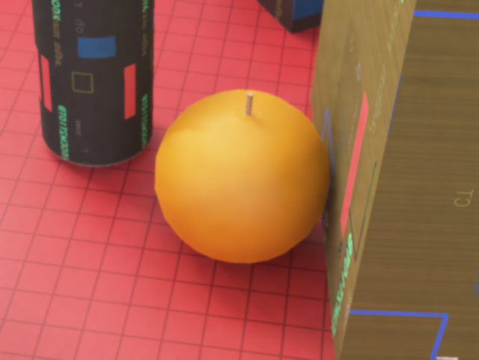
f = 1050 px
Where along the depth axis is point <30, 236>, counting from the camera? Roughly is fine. about 18in
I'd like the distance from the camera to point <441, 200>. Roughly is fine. about 14in
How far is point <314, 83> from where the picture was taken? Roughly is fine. about 21in
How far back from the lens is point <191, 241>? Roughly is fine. about 17in
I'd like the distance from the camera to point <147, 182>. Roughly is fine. about 19in
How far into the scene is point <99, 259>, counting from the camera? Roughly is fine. about 18in
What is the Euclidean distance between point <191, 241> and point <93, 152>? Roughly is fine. about 3in
